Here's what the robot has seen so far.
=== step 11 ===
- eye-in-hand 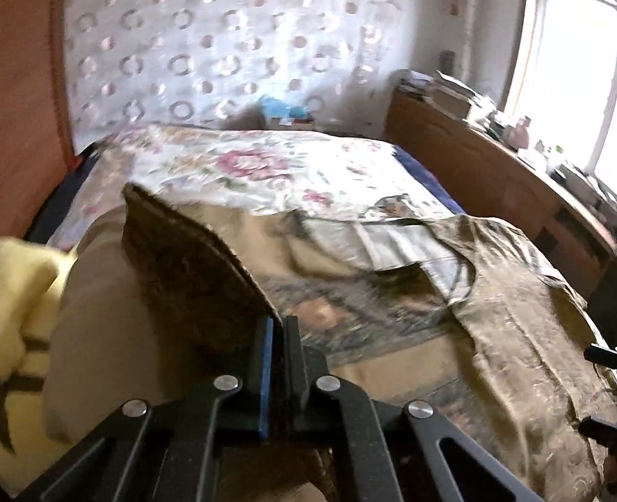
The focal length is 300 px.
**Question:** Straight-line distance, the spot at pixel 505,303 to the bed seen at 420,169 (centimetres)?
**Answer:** 115.9

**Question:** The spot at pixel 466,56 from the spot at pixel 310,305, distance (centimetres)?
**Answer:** 231.7

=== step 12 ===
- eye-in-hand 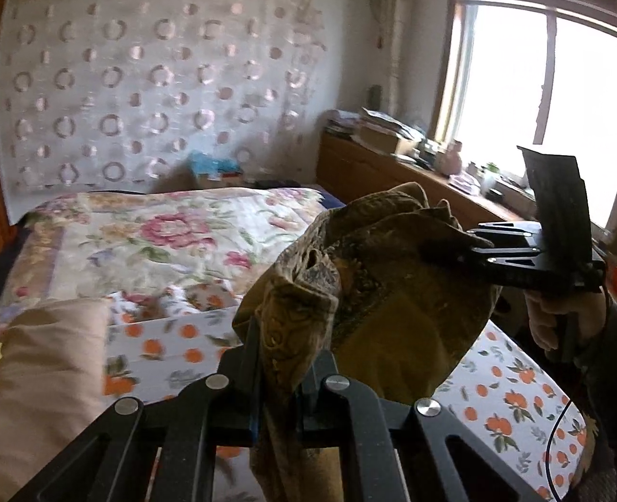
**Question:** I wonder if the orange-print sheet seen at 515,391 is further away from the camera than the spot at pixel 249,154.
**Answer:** Nope

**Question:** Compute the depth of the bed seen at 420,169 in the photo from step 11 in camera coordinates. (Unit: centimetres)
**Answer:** 133.3

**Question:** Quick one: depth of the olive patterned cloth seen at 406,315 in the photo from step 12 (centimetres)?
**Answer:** 15.5

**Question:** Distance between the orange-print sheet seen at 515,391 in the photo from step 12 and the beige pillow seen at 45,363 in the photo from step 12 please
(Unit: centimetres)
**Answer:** 54.2

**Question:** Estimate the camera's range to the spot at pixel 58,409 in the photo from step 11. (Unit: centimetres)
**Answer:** 11.6

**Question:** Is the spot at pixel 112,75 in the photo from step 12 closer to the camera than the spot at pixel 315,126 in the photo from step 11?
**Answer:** Yep

